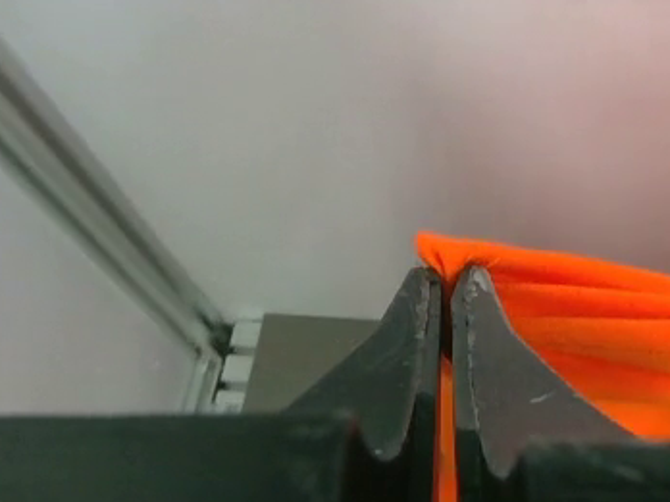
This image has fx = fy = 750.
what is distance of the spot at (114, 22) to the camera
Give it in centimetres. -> About 35.1 centimetres from the camera.
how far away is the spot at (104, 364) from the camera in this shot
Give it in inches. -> Around 21.2 inches.
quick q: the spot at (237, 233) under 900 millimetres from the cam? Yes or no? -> Yes
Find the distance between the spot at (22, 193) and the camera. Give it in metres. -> 0.446 metres.
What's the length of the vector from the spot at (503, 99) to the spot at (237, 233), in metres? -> I'd say 0.228 metres.
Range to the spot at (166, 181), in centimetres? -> It's roughly 47.0 centimetres from the lens.
